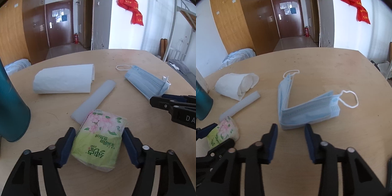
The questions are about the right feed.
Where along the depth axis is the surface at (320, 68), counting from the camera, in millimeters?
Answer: 221 mm
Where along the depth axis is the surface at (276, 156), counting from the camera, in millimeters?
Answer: 106 mm
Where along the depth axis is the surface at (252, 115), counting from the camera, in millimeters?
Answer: 155 mm
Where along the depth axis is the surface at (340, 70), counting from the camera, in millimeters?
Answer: 209 mm
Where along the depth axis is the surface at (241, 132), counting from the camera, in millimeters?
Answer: 134 mm
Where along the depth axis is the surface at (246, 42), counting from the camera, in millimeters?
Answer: 1181 mm
